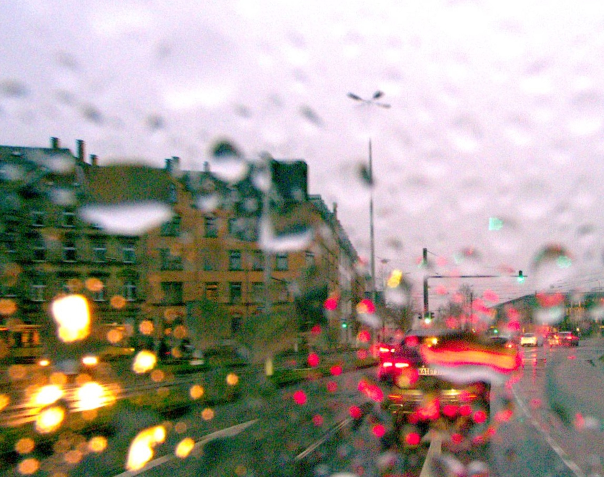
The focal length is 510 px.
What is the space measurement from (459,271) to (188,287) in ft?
165

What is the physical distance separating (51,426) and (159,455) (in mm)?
2275

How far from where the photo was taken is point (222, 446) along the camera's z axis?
7.15m

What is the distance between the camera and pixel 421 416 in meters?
7.21

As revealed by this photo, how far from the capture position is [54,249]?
57.4 metres

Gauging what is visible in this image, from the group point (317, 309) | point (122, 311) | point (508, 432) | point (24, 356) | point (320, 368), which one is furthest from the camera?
point (122, 311)

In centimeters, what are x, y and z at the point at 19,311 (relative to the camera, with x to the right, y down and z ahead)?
(-2594, 745, 5640)

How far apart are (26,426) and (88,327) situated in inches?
1524

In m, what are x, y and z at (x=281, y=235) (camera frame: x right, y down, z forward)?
(-0.54, -0.06, 18.14)

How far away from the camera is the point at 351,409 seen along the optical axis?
7397 mm

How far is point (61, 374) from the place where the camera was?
25624mm

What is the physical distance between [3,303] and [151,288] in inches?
517

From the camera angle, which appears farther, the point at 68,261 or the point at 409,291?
the point at 68,261

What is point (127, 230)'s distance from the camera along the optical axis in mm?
57598

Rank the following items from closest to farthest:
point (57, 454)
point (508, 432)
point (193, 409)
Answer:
point (508, 432), point (57, 454), point (193, 409)

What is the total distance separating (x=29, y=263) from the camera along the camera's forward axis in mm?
57298

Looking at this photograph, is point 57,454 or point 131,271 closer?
point 57,454

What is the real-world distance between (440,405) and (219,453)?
315cm

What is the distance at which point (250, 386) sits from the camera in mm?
13727

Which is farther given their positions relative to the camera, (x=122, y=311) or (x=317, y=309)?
(x=122, y=311)

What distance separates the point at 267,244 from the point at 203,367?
1449cm

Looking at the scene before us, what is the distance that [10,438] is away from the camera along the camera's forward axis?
747cm

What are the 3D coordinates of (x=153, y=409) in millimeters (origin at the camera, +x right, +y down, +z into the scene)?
(-2586, 3076, 9762)
